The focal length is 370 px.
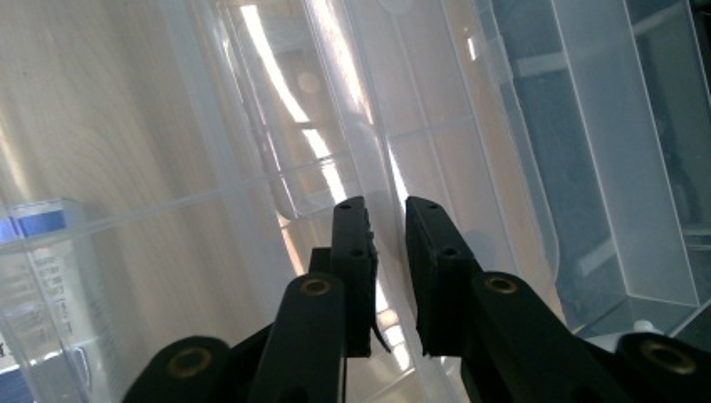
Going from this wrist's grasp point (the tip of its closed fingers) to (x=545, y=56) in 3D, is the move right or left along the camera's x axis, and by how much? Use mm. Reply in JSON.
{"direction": "right", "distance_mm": 157}

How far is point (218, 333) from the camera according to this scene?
0.678 feet

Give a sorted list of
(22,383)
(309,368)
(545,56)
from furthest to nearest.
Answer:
(545,56) > (22,383) > (309,368)

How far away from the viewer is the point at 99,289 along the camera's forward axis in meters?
0.19

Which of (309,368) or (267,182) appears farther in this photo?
(267,182)

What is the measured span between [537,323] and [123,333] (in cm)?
20.0

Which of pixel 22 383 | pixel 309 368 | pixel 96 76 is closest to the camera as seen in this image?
pixel 309 368

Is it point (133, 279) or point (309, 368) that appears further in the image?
point (133, 279)

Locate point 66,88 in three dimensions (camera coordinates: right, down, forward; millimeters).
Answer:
(-156, -61, 195)

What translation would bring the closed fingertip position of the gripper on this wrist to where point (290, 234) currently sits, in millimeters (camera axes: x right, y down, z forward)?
(-48, 14, 111)

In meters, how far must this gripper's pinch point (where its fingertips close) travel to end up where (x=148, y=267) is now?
0.15

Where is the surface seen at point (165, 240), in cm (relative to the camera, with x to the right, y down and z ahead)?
(-10.7, 2.3, 20.6)

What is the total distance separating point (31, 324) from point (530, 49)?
38.6 centimetres

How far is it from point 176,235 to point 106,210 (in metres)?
0.04

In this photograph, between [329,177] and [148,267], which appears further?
[329,177]

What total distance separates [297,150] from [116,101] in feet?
0.34

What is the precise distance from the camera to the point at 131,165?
0.674 feet

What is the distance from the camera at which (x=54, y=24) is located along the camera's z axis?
0.20 metres

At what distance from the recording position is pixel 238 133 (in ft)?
0.74

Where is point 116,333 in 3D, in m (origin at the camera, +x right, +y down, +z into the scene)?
(-0.122, 0.068, 0.185)

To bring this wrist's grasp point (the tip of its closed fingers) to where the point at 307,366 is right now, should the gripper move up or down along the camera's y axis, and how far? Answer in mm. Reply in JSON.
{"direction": "down", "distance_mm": 18}

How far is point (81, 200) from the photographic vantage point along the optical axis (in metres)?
0.20

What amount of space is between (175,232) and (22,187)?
7.6 centimetres

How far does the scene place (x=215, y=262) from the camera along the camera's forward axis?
8.42 inches

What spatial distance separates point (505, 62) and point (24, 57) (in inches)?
12.65

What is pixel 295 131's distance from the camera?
0.23 m

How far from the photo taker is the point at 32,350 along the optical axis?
0.17 m
